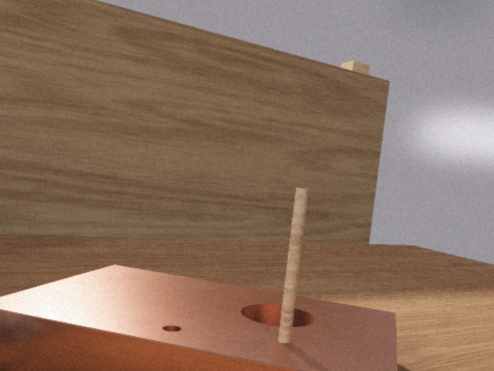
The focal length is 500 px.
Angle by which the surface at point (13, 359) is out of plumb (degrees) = 0
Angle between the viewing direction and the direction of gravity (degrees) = 88
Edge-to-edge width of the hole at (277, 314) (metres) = 0.04
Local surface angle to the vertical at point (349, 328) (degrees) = 90
